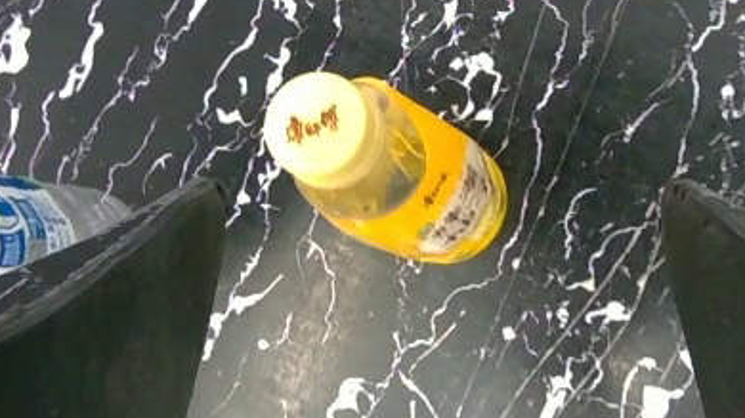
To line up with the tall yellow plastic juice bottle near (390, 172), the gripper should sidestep left.
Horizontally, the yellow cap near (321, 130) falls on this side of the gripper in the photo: left
